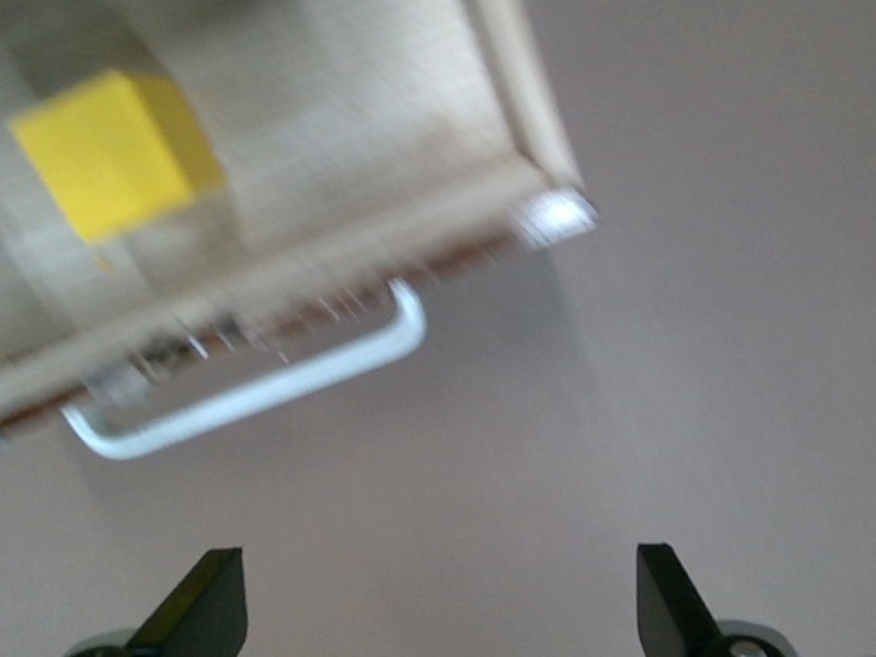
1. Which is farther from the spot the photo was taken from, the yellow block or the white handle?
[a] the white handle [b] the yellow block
a
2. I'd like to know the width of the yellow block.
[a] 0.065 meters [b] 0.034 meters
a
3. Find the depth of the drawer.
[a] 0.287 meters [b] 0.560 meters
a
